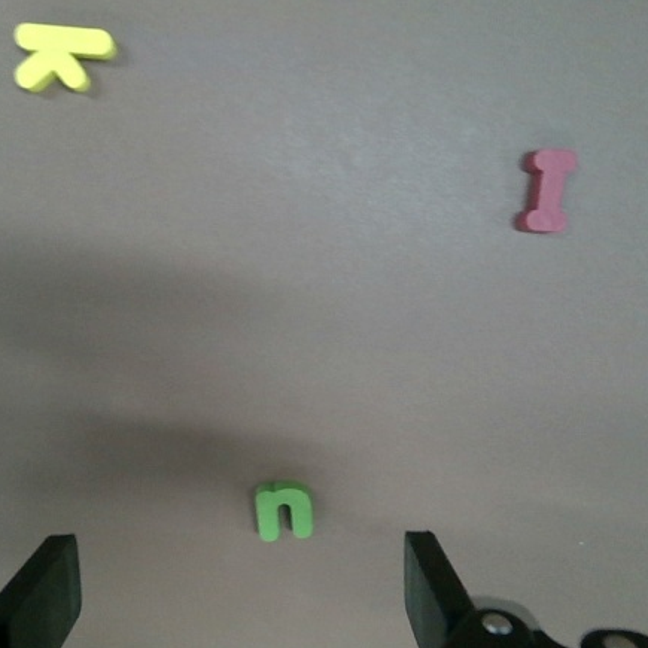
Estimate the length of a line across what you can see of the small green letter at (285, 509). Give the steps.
Real span ~ 2.4 cm
Edge pixels: (256, 513), (312, 507)
Span in pixels = sqrt((312 - 256)**2 + (513 - 507)**2) = 56 px
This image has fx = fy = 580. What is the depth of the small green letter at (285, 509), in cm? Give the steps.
Depth = focal length * real span / span in pixels = 580 * 2.4 / 56 = 24.9 cm
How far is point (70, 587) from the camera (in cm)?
14.4
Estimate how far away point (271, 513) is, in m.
0.24
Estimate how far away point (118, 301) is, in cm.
23.1
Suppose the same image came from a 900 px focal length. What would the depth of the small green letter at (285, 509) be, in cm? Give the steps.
Depth = focal length * real span / span in pixels = 900 * 2.4 / 56 = 38.6 cm
